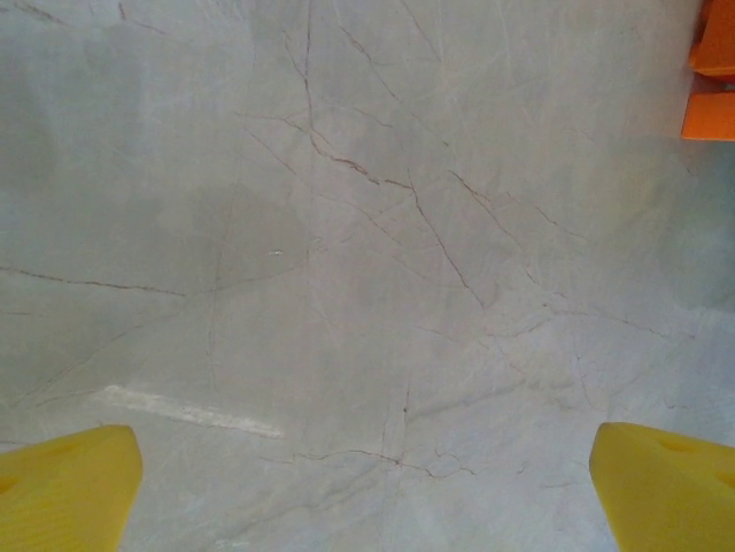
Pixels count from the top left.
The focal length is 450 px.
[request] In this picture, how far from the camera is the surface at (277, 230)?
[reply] Around 11.7 cm.
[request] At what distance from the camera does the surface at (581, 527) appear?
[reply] Around 29.0 cm.
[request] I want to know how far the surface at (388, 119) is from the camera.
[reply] Around 12.4 cm.
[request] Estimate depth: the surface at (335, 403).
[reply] Around 14.6 cm.
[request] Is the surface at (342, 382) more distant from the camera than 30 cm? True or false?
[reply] False.
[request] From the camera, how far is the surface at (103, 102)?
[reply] Around 8.9 cm.
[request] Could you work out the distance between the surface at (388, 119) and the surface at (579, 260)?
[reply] Around 11.7 cm.
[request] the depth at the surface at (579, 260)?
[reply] Around 19.4 cm.
